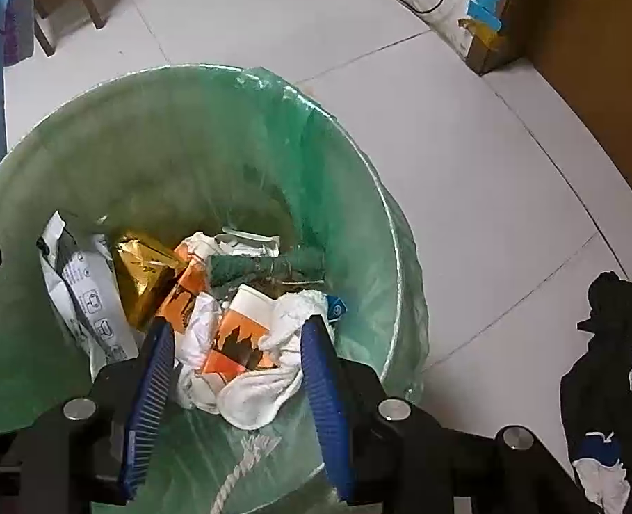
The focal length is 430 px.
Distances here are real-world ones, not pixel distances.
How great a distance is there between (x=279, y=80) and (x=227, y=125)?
0.060m

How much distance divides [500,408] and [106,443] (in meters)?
0.987

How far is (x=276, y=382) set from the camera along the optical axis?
256 mm

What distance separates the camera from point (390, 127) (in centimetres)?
110.1

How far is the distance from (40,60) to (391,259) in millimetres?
1570

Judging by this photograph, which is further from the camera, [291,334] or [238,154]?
[238,154]

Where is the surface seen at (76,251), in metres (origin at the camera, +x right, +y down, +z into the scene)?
(-0.157, -0.001, 0.251)

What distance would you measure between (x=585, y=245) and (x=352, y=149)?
1.081 m

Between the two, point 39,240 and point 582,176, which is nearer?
point 39,240

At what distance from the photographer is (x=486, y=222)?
1.018 m

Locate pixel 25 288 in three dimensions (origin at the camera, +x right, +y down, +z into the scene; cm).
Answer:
(-18.8, 2.5, 23.3)

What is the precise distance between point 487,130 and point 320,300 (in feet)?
3.399

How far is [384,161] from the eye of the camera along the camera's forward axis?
1067 millimetres

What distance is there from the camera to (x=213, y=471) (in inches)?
7.62

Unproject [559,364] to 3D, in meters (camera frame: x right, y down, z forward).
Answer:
(0.608, 0.270, 0.907)

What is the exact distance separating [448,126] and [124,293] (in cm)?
103.7

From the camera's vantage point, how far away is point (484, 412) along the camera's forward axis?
2.868ft

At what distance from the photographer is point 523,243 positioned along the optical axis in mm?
1003

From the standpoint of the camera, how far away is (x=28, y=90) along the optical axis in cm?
113.2

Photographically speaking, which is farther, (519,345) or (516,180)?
(516,180)

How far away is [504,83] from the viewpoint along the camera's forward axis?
1.167 m

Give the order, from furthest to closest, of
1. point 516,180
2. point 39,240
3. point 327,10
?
point 327,10 > point 516,180 > point 39,240

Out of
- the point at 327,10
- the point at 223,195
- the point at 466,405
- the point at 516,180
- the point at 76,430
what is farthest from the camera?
the point at 327,10
